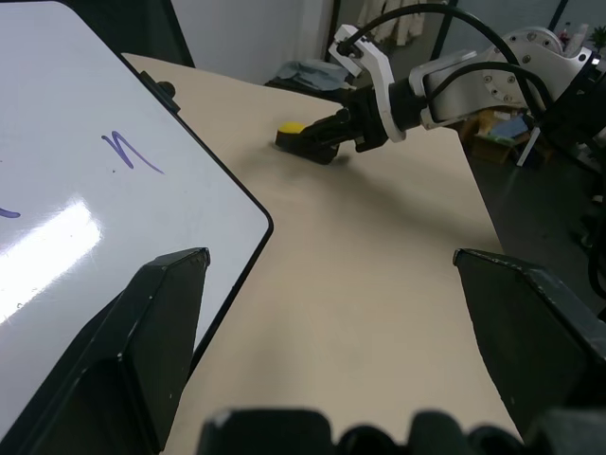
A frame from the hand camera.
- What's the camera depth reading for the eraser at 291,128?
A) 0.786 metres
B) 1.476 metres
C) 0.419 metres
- C) 0.419 metres
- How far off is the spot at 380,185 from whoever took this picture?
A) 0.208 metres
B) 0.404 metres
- B) 0.404 metres
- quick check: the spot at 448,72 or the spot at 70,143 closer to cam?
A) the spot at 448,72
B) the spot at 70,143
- B) the spot at 70,143
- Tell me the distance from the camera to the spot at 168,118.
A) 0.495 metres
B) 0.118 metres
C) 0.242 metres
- C) 0.242 metres
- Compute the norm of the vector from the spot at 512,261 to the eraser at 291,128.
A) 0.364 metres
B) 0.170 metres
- A) 0.364 metres
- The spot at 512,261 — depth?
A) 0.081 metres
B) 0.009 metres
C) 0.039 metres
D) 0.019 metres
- A) 0.081 metres
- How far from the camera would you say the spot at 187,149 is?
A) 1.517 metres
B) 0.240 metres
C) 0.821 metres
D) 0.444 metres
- B) 0.240 metres
